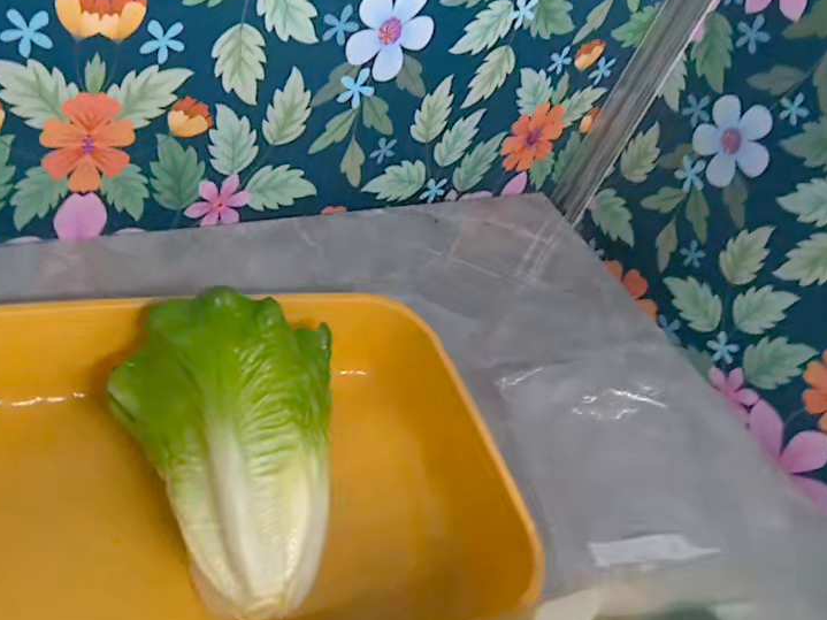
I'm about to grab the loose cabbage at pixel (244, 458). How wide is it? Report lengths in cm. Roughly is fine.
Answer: ~11 cm
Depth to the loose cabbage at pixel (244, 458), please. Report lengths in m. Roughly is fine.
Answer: ~0.44 m
